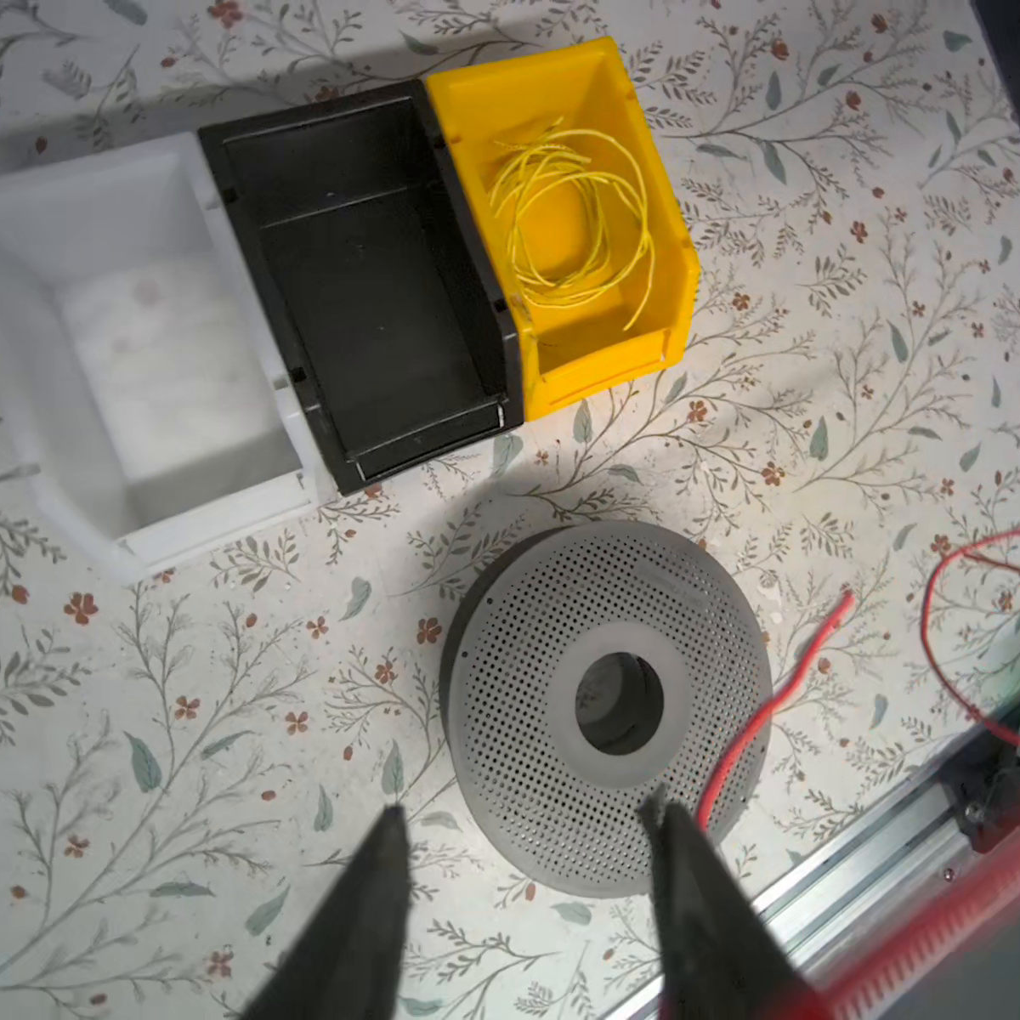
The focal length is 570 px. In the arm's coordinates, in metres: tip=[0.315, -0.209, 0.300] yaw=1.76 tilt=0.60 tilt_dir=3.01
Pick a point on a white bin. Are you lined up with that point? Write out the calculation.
White bin: pixel (4, 264)
Spot straight below the gripper: (428, 642)
Error right in the picture ≈ -0.216 m
Error up in the picture ≈ 0.188 m
Picture right, in the arm's axes = (cos(yaw), sin(yaw)) = (cos(1.76), sin(1.76)) = (-0.188, 0.982)
Picture up, in the arm's axes = (-sin(yaw), cos(yaw)) = (-0.982, -0.188)
Move = error right × picture right + error up × picture up = -0.216 × (-0.188, 0.982) + 0.188 × (-0.982, -0.188) = (-0.144, -0.247) m
Goal = tip + move = (0.315, -0.209) + (-0.144, -0.247) = (0.171, -0.456) m
Distance to move = √((-0.144)² + (-0.247)²) = 0.286 m
Lined up (within 0.02 m)? 0.286 ≥ 0.02, so no
